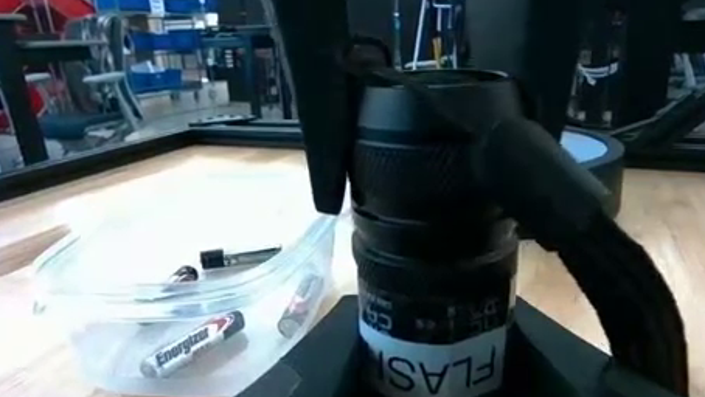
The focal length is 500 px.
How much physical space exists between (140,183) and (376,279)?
16.33 inches

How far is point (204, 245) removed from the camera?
30.5 cm

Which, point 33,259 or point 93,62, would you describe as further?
point 93,62

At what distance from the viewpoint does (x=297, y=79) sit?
3.05 inches

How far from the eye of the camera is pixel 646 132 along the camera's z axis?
409 millimetres

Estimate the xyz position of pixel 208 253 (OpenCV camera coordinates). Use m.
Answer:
(-0.075, 0.029, 0.267)

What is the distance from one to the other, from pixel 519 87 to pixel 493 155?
0.014 metres

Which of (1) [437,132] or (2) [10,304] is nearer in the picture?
(1) [437,132]

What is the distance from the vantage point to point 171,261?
28.5 centimetres

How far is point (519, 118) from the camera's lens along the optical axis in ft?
0.224

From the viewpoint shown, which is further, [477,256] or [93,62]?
[93,62]

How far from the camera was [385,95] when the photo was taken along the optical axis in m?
0.071

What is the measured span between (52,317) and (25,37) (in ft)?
6.038

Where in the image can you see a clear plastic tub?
(193, 357)

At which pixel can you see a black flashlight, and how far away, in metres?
(429, 241), 0.075 metres

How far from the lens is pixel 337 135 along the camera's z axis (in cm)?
7.9

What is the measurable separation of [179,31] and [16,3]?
102.0 cm

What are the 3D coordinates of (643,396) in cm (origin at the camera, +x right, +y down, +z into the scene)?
(3.7, 2.5, 5.9)

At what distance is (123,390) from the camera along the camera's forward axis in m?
0.179
